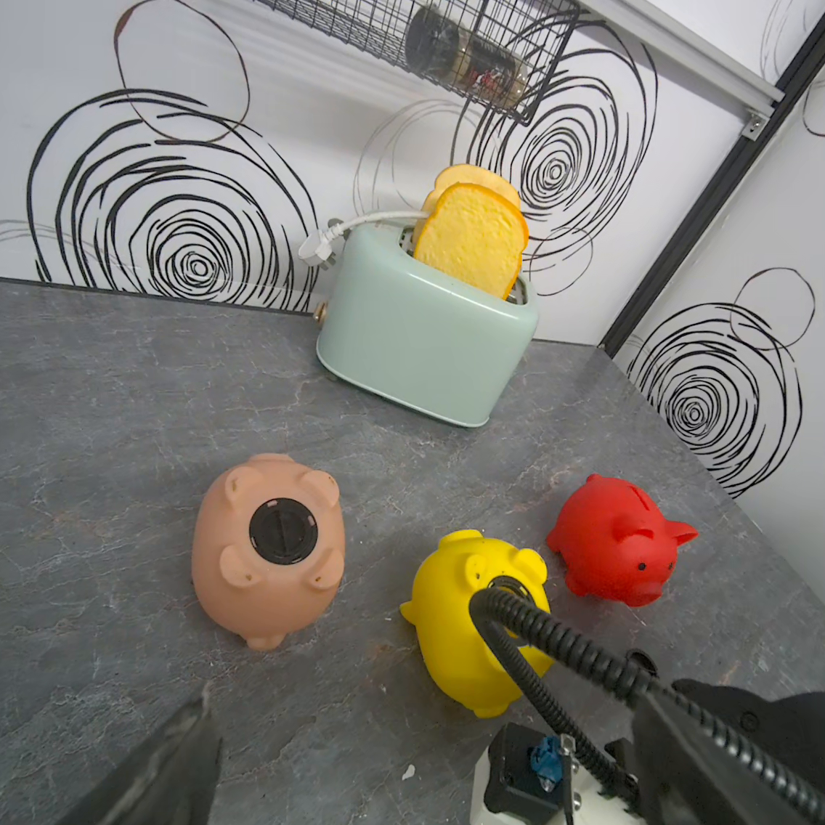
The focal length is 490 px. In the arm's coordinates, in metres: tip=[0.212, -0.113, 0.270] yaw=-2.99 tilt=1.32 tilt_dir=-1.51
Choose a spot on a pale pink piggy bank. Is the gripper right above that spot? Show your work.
Pale pink piggy bank: at (270, 526)
Where the gripper would land: below the picture
Error right in the picture ≈ -0.039 m
Error up in the picture ≈ 0.163 m
Picture right, in the arm's axes = (cos(yaw), sin(yaw)) = (cos(-2.99), sin(-2.99)) = (-0.989, -0.151)
Picture up, in the arm's axes = (-sin(yaw), cos(yaw)) = (0.151, -0.989)
Move = error right × picture right + error up × picture up = -0.039 × (-0.989, -0.151) + 0.163 × (0.151, -0.989) = (0.063, -0.155) m
New position = tip + move = (0.212, -0.113) + (0.063, -0.155) = (0.275, -0.268) m
Distance to move = √(0.063² + (-0.155)²) = 0.167 m
Lined up (within 0.02 m)? 0.167 ≥ 0.02, so no
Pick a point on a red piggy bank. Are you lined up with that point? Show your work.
Red piggy bank: at (614, 538)
Where the gripper would land: below the picture
Error right in the picture ≈ 0.259 m
Error up in the picture ≈ 0.241 m
Picture right, in the arm's axes = (cos(yaw), sin(yaw)) = (cos(-2.99), sin(-2.99)) = (-0.989, -0.151)
Picture up, in the arm's axes = (-sin(yaw), cos(yaw)) = (0.151, -0.989)
Move = error right × picture right + error up × picture up = 0.259 × (-0.989, -0.151) + 0.241 × (0.151, -0.989) = (-0.220, -0.277) m
New position = tip + move = (0.212, -0.113) + (-0.220, -0.277) = (-0.008, -0.390) m
Distance to move = √((-0.220)² + (-0.277)²) = 0.354 m
Lined up (within 0.02 m)? 0.354 ≥ 0.02, so no
